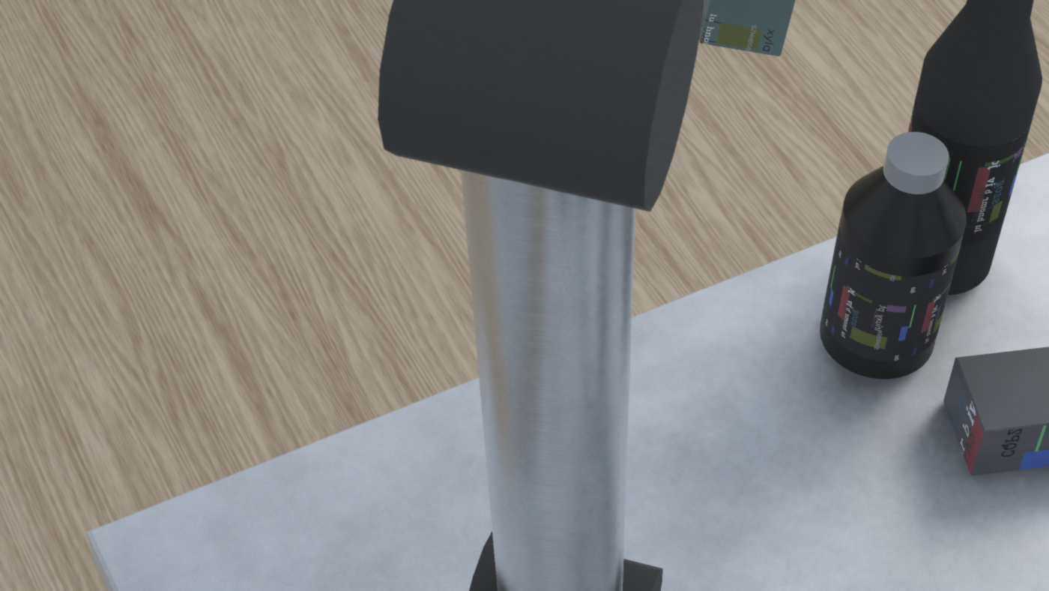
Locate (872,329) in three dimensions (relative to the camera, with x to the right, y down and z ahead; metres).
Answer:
(0.179, 0.018, 1.063)

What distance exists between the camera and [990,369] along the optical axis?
3.438 ft

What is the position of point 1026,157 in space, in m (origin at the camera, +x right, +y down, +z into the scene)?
(0.570, -0.157, 2.342)

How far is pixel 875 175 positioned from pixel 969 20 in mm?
88

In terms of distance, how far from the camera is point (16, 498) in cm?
201.6

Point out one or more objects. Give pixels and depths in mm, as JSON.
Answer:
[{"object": "bottle", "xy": [893, 262], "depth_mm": 1022}]

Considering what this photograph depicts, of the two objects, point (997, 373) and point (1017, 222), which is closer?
point (997, 373)

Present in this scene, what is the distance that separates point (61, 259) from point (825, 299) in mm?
1305

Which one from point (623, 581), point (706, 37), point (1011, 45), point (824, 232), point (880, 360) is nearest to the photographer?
point (623, 581)

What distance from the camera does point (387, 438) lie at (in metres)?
1.061

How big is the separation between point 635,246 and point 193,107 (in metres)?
0.542

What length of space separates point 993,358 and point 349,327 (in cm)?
118.9

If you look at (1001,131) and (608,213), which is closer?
(608,213)

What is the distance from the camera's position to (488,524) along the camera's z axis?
1027 mm

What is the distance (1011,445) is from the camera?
1.034 m

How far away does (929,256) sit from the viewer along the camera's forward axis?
1020mm

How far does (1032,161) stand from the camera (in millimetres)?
1198

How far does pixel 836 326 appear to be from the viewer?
1.082 meters
